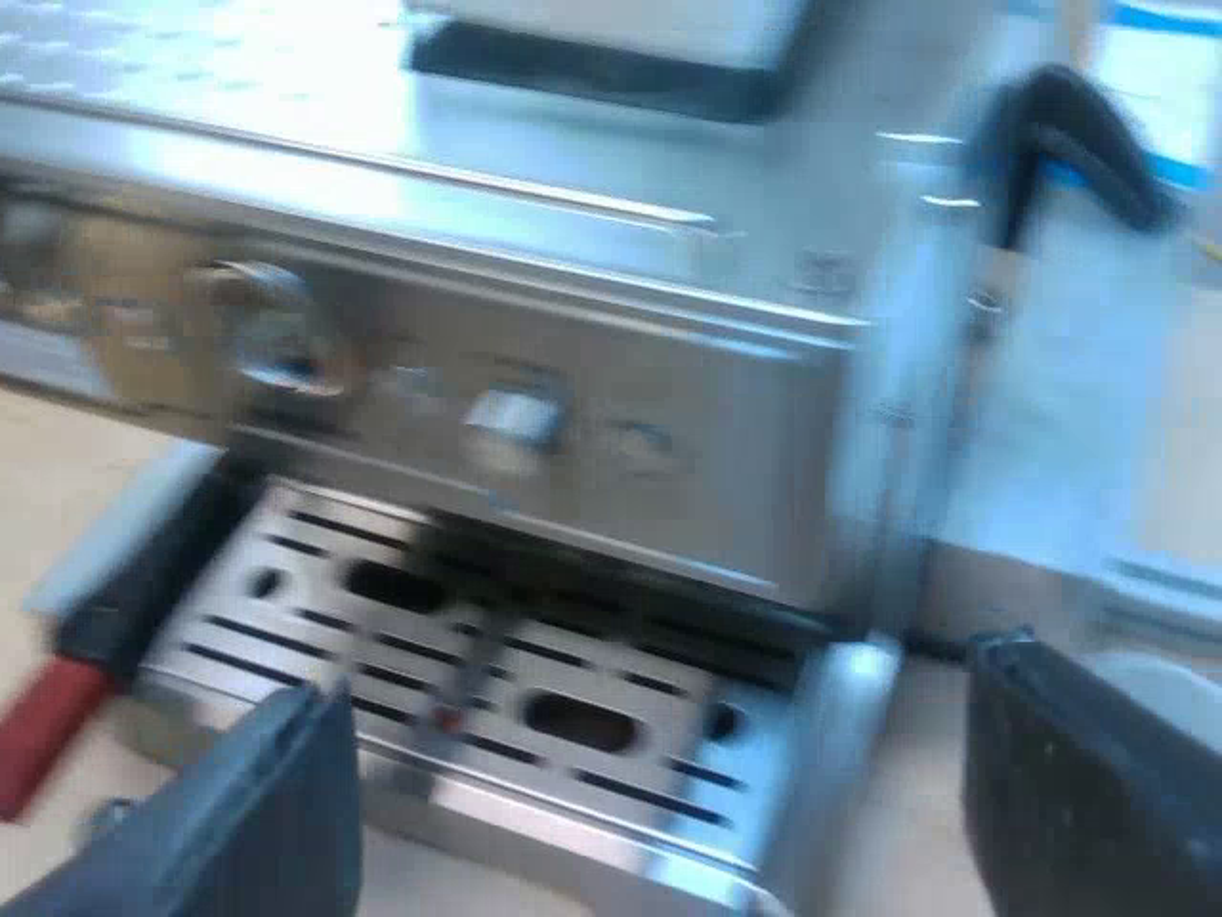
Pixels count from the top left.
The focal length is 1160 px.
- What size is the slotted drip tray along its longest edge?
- about 27.5 cm
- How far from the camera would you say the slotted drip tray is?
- about 48.7 cm
